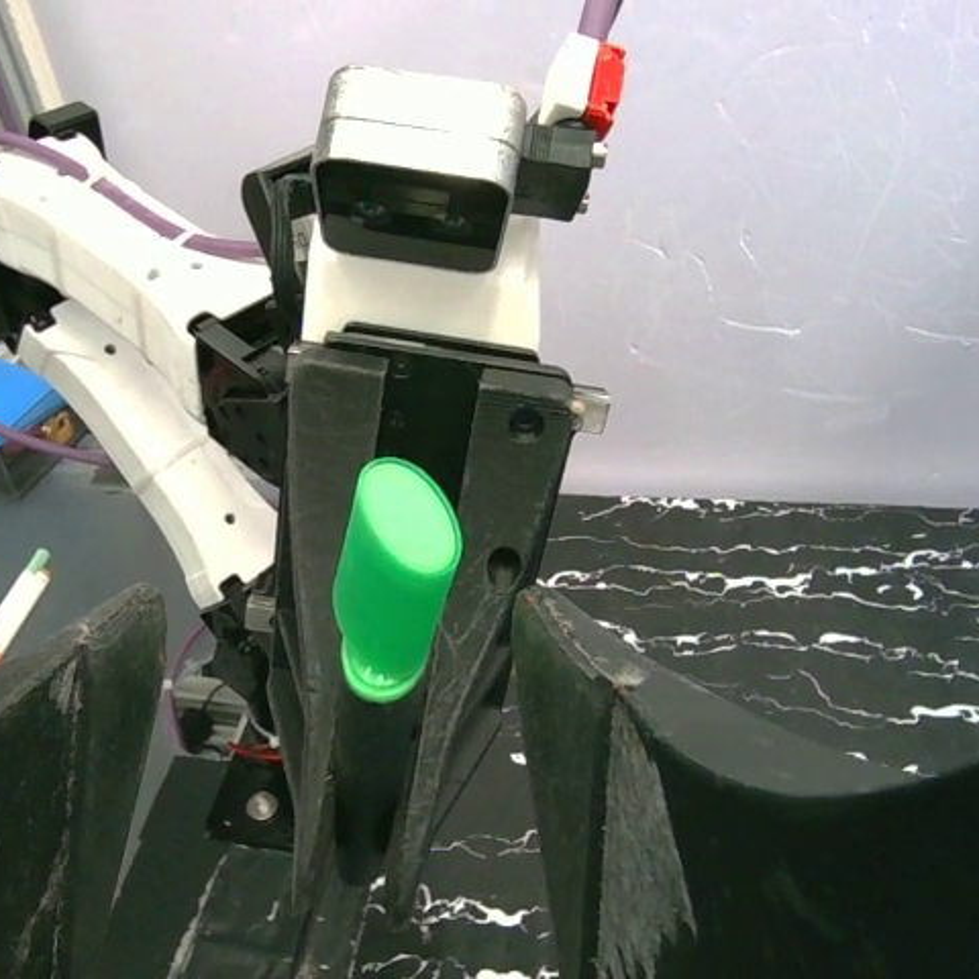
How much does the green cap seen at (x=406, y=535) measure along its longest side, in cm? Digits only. 4.3
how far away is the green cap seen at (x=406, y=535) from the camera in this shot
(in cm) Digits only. 14.1
